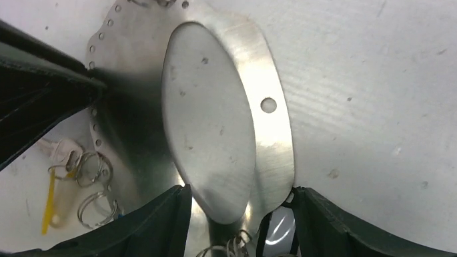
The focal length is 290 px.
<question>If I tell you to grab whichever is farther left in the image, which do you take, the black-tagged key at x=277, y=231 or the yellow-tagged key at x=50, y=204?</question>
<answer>the yellow-tagged key</answer>
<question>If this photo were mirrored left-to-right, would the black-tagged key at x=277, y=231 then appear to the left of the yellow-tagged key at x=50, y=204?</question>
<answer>yes</answer>
